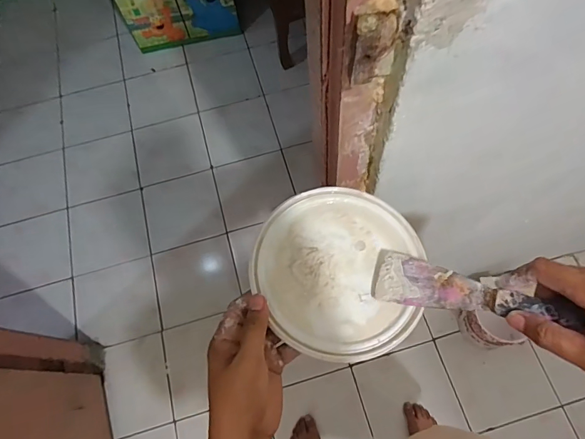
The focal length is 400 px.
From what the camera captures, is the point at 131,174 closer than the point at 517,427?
No

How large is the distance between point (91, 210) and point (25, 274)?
345 millimetres

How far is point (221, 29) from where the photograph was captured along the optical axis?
203.0 cm

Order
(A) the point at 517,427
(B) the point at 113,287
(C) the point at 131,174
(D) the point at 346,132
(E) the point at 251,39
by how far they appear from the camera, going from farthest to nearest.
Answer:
1. (E) the point at 251,39
2. (C) the point at 131,174
3. (B) the point at 113,287
4. (A) the point at 517,427
5. (D) the point at 346,132

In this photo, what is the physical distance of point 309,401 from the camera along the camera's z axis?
4.363ft

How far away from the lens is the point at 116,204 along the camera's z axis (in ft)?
5.481

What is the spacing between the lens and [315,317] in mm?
391

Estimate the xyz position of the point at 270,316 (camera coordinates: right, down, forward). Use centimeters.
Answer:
(-2.1, 9.2, 38.2)

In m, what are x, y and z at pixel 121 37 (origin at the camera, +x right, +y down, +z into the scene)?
(-0.898, -0.957, 2.138)

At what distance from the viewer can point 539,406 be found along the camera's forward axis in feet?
3.874

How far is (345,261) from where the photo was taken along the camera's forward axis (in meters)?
0.417

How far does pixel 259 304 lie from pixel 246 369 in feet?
0.197

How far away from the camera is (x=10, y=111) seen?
1976 mm

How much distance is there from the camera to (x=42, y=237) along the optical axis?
1.662 m

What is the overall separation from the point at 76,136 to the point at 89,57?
0.508m

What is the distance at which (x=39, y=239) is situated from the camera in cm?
166.1

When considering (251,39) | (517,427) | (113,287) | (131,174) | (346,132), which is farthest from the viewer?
(251,39)

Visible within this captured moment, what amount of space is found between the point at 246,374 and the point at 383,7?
0.309 m

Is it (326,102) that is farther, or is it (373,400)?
(373,400)

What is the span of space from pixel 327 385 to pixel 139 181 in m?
1.121

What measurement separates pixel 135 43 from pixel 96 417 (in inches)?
68.94

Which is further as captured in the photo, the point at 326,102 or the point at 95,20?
the point at 95,20

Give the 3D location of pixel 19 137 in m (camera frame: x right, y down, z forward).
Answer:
(-1.269, -0.379, 1.897)
